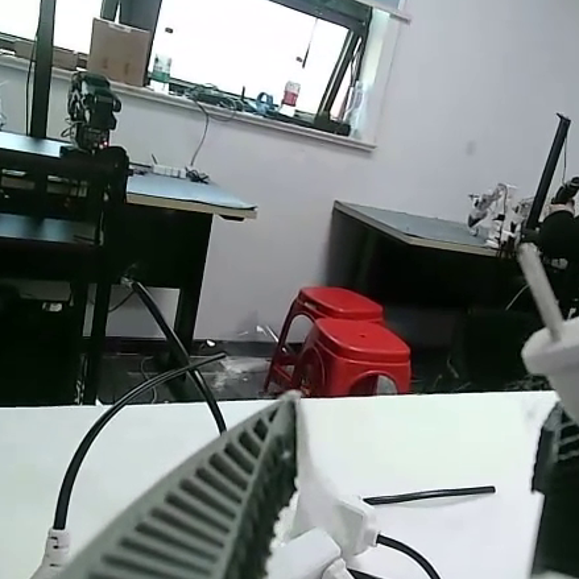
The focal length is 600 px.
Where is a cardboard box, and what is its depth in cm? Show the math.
Location: (123, 52)
Endpoints: (115, 80), (123, 24)
Size in pixels = √((123 - 115)² + (80 - 24)²) = 57 px
Physical size ≈ 11.3 cm
Depth = focal length × physical size / size in pixels = 600 × 11.3 / 57 = 118.9 cm
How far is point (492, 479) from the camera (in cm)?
44.1
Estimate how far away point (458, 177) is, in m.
1.78
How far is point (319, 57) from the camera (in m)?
1.53
